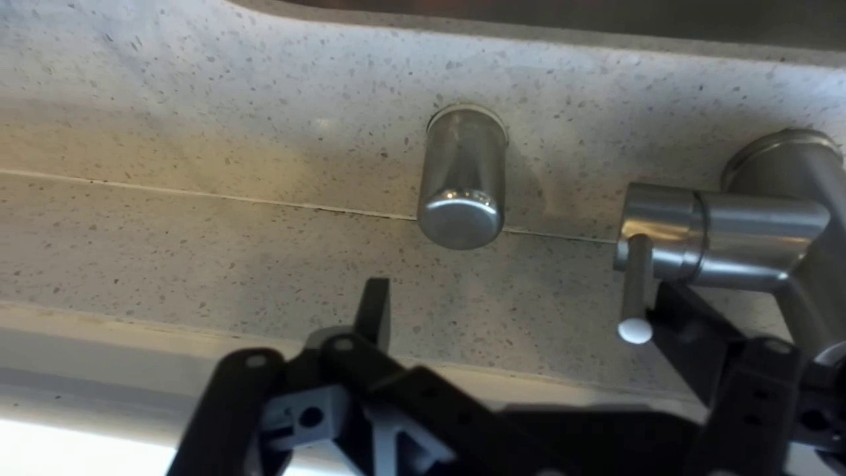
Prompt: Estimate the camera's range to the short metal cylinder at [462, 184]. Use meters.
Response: 0.223m

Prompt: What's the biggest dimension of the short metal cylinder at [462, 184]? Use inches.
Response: 3.0in

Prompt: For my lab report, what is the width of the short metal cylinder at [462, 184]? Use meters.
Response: 0.040m

